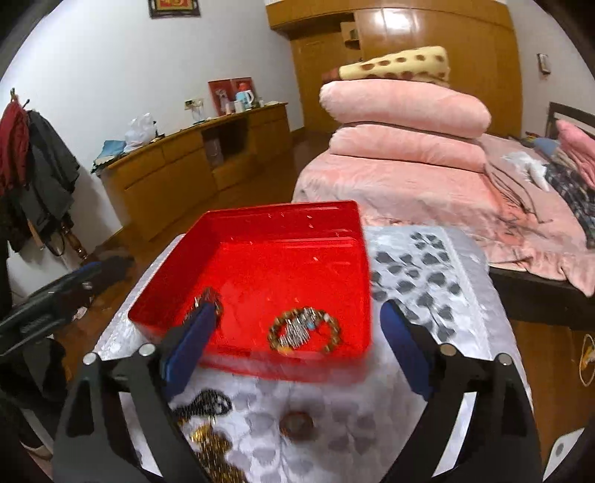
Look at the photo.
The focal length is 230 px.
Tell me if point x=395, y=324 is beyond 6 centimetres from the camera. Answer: yes
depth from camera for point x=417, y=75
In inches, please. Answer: Around 22.8 inches.
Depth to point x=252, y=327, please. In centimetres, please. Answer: I'd say 25.2 centimetres.
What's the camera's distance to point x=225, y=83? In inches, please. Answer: Roughly 81.5 inches.
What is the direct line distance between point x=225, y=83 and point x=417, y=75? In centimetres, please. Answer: Around 232.6 centimetres, point to point.
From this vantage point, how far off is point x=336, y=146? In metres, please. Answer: Looks like 0.846 metres.
